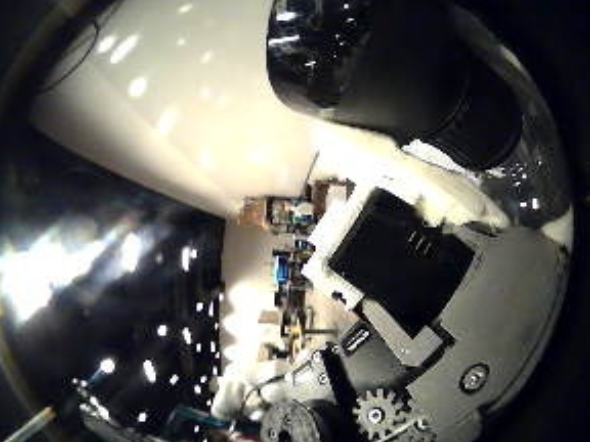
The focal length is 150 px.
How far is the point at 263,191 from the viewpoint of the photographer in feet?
8.061

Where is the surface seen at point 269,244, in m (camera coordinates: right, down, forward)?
(-1.046, 0.968, 6.259)

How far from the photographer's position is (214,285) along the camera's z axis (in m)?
5.478

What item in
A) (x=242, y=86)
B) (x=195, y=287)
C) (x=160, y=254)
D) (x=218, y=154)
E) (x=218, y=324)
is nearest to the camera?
(x=242, y=86)

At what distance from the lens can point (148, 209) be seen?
8.568 feet

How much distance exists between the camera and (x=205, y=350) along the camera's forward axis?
4.098 m

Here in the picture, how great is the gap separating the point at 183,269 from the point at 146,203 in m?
2.067

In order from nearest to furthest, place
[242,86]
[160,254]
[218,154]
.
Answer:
[242,86]
[218,154]
[160,254]

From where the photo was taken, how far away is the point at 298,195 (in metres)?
2.476

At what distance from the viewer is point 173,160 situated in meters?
1.657

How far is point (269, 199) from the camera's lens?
2595 millimetres

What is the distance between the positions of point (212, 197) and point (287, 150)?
2.605 m

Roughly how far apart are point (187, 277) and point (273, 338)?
386.0 cm

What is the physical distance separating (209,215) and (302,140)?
209.63 inches

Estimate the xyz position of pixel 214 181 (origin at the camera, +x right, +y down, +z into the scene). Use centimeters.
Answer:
(-122.6, -61.5, 214.8)

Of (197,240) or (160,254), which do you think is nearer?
(160,254)

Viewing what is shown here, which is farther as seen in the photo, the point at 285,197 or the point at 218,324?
the point at 218,324

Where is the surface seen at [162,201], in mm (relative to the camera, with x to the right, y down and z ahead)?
(-3280, -501, 3071)

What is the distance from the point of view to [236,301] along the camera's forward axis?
5.662 meters

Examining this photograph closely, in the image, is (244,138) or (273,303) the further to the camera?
(273,303)

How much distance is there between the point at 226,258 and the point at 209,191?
4.331m

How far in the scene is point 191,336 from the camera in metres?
3.596

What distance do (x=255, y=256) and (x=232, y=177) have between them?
187.03 inches
